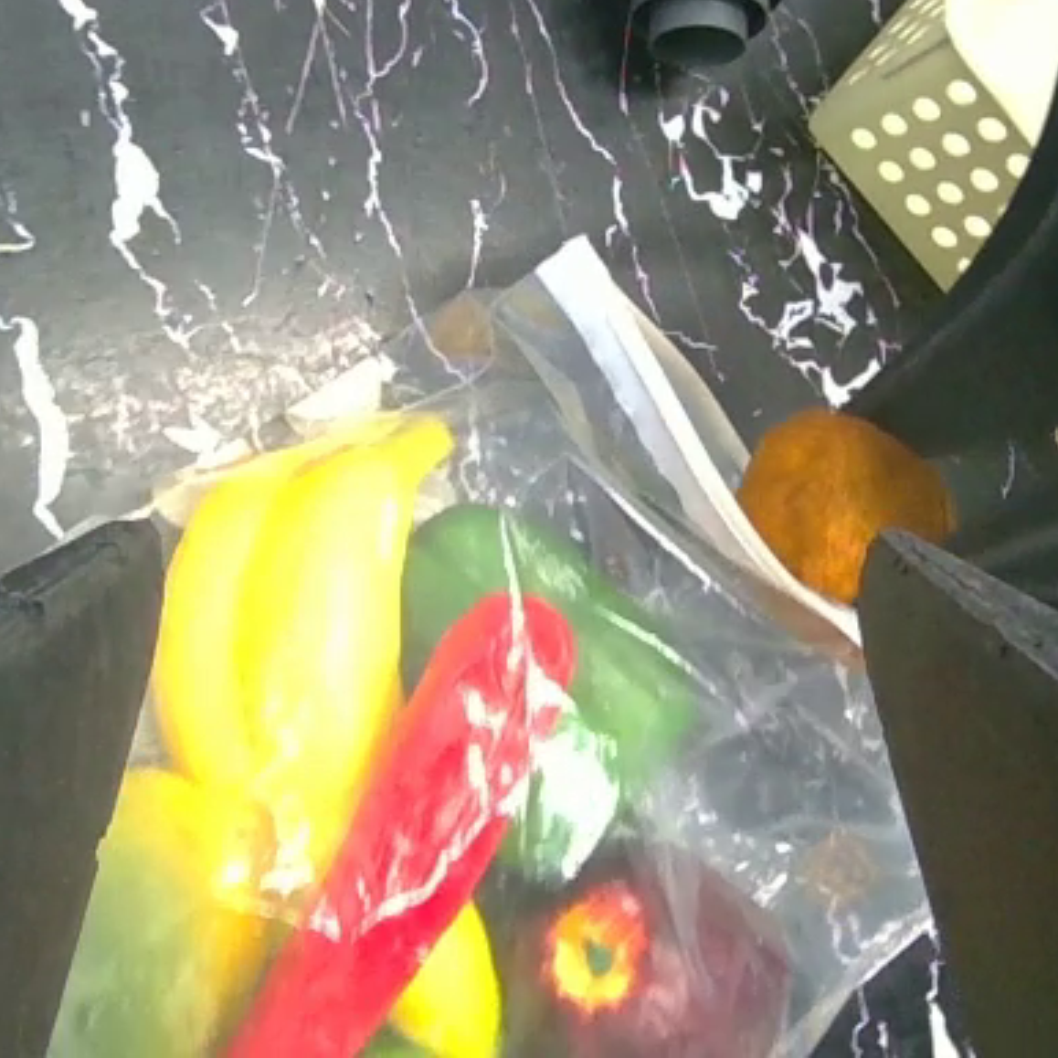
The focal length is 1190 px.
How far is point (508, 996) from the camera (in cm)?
27.4
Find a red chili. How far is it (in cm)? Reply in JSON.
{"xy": [475, 722], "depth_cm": 25.8}
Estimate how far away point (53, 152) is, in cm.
31.4
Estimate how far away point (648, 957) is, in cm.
27.5
